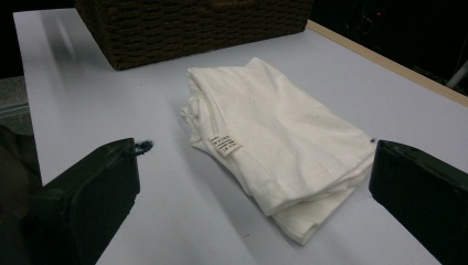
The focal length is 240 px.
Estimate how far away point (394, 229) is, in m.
0.198
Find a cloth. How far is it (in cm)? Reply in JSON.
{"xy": [275, 144], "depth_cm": 19.9}
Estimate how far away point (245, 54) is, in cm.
39.6
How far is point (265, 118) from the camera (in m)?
0.228
